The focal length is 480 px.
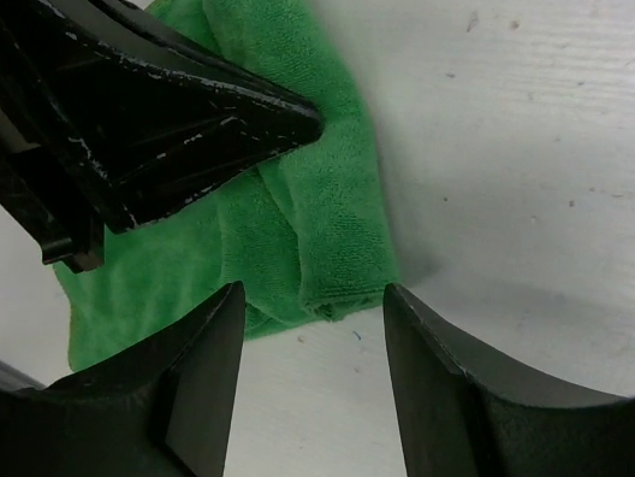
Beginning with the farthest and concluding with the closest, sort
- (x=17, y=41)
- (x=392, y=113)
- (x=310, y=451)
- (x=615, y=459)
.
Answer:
(x=310, y=451), (x=392, y=113), (x=17, y=41), (x=615, y=459)

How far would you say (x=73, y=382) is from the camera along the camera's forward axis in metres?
0.074

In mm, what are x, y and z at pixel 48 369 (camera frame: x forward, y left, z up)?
(350, 201, -97)

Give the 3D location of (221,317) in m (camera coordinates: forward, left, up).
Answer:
(0.114, 0.023, -0.019)

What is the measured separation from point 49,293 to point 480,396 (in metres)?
0.339

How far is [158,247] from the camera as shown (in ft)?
0.811

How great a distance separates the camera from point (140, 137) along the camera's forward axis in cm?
15.4

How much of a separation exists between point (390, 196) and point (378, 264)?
0.121ft

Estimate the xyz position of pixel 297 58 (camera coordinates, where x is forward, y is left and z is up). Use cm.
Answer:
(17.9, 0.7, 6.8)

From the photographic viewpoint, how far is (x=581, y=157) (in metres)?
0.171

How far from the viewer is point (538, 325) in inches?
7.47

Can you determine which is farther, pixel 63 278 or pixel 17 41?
pixel 63 278

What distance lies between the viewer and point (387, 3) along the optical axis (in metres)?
0.189

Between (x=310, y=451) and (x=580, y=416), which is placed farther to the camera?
(x=310, y=451)

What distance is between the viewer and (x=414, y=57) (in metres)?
0.189

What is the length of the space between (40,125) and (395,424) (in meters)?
0.194

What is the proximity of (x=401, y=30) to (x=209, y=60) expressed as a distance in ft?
0.260

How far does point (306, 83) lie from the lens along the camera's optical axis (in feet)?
0.601

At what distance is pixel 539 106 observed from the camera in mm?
173

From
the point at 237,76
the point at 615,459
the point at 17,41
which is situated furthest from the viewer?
the point at 237,76

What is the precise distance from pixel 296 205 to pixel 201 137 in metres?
0.046

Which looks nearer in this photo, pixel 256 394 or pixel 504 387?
pixel 504 387

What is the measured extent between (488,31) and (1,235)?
34.6 centimetres
